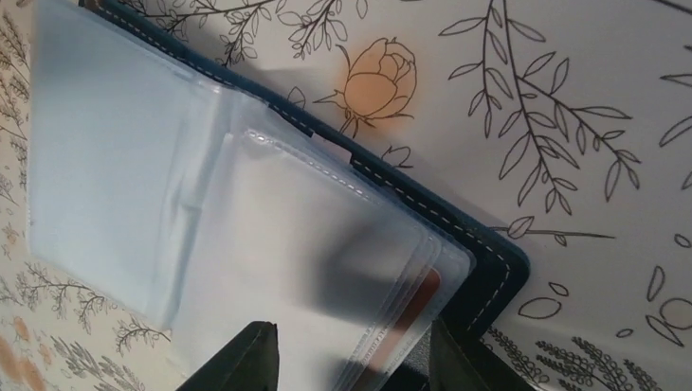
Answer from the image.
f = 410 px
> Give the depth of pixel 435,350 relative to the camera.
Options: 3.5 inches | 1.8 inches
3.5 inches
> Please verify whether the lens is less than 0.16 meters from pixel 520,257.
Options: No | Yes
Yes
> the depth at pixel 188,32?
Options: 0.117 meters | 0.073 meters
0.117 meters
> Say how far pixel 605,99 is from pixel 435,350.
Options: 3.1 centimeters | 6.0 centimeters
6.0 centimeters
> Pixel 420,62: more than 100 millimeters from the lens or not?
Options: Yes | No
No
